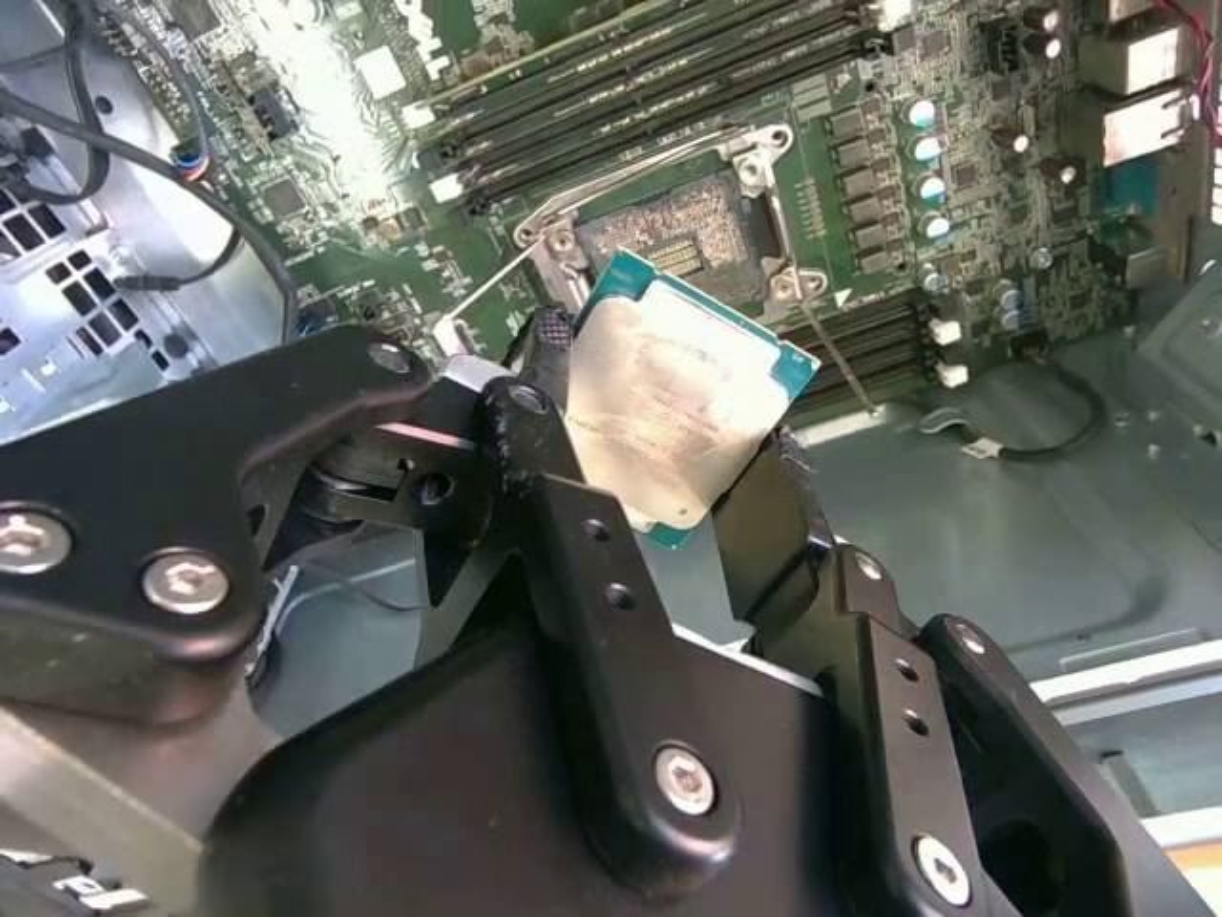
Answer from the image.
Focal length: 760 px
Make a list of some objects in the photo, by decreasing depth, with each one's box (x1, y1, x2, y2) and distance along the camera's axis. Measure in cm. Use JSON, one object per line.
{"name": "black cable", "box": [113, 229, 242, 292], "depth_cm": 28.9}
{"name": "green motherboard", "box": [130, 0, 1172, 416], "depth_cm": 26.5}
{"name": "black cable", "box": [955, 353, 1107, 464], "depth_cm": 26.5}
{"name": "black cable", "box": [13, 11, 111, 206], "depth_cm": 24.8}
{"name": "black cable", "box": [97, 0, 208, 153], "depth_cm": 24.3}
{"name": "black cable", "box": [0, 90, 298, 342], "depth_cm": 23.8}

